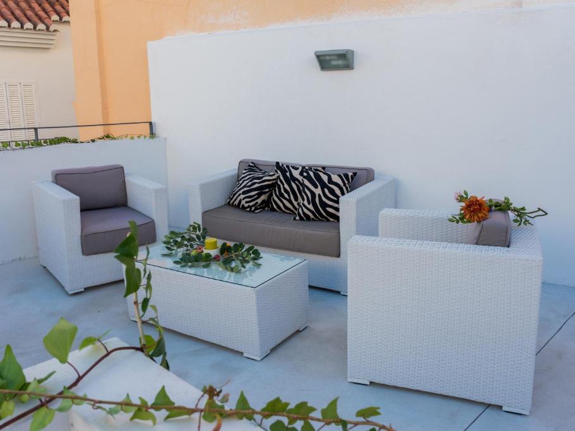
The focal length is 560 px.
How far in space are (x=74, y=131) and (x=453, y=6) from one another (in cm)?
687

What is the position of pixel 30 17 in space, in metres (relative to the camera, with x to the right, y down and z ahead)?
(-4.14, -3.20, 8.87)

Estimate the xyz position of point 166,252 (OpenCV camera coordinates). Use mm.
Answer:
(-803, 244, 3684)

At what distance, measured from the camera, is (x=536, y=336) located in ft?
8.05

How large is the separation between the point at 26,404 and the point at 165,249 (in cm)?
287

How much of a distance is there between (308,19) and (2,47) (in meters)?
6.13

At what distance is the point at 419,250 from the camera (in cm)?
257

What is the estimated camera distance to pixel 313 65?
495cm

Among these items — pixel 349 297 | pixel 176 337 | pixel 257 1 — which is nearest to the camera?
pixel 349 297

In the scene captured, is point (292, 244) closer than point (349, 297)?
No

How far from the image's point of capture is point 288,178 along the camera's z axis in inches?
180

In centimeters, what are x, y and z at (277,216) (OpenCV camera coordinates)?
(-8, 1, 444)

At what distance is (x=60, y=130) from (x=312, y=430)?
9783mm

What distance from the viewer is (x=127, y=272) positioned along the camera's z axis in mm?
818

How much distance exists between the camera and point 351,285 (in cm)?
275

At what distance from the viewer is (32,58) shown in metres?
9.20

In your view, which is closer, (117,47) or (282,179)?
(282,179)

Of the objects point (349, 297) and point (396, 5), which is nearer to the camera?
point (349, 297)

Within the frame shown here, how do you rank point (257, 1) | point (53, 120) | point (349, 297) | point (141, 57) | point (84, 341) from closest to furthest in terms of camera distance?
point (84, 341), point (349, 297), point (257, 1), point (141, 57), point (53, 120)

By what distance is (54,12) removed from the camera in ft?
29.8

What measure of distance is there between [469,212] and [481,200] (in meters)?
0.09

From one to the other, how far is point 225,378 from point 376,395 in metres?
0.79

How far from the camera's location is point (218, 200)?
4.87 metres
